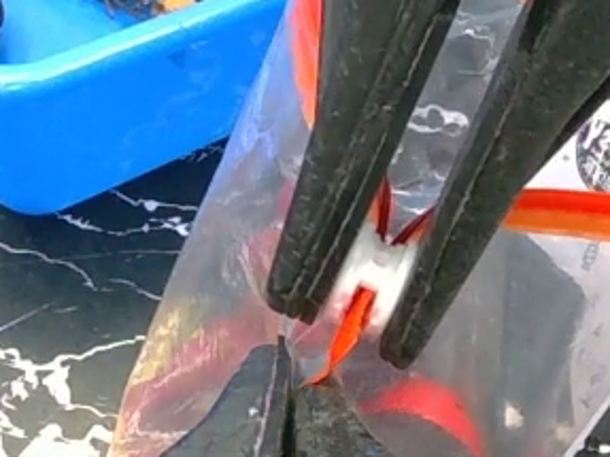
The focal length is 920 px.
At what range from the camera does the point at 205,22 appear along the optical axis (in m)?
0.39

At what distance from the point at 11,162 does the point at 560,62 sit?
0.34m

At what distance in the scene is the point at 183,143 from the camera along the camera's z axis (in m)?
0.47

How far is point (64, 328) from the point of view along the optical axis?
426 mm

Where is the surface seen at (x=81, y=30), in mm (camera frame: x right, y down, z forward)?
(-131, -116, 544)

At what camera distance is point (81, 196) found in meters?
0.46

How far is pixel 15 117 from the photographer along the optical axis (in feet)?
1.24

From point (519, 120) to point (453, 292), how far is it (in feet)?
0.08

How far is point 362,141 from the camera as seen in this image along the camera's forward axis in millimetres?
119

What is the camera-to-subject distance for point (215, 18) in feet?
1.27

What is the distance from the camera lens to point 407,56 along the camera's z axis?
114 millimetres

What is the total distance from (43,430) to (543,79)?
33.3 centimetres

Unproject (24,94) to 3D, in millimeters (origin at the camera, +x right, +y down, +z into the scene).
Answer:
(-106, -50, 349)

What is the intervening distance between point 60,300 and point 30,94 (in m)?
0.12

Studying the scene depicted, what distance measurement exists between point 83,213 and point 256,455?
38.6 centimetres

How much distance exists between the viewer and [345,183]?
12.1 centimetres

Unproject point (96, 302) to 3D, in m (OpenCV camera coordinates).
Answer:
(-0.099, 0.036, 0.438)
